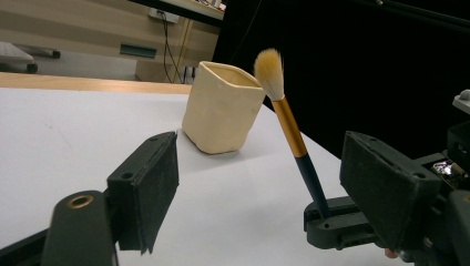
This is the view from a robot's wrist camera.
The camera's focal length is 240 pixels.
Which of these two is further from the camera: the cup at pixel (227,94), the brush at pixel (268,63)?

the cup

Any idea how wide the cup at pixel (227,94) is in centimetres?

approx. 9.6cm

